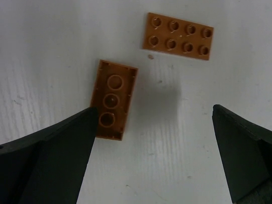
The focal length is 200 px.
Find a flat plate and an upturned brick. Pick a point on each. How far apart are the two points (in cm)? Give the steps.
Flat plate: pixel (178, 36), depth ≈ 17.8 cm
Upturned brick: pixel (114, 100), depth ≈ 16.7 cm
Gap in the image plane ≈ 7.8 cm
Depth gap = 17.8 - 16.7 = 1.1 cm
Total distance = √(gap in the image plane² + depth gap²) = √(7.8² + 1.1²) = 7.9 cm
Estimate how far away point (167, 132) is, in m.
0.192
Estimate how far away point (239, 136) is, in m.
0.098
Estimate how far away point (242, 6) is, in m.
0.200
